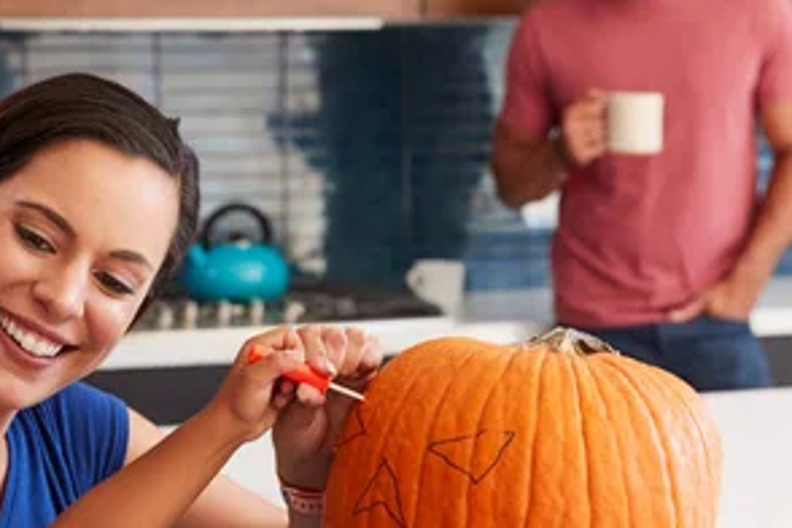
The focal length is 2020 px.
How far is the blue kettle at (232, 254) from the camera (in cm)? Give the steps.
Endpoints: (181, 271), (290, 270)
Physical size ≈ 22.6 cm
Size in the image = √((290 − 181)² + (271 − 270)²) = 109 px
Depth = focal length × physical size / size in the image = 2020 × 22.6 / 109 = 418.8 cm
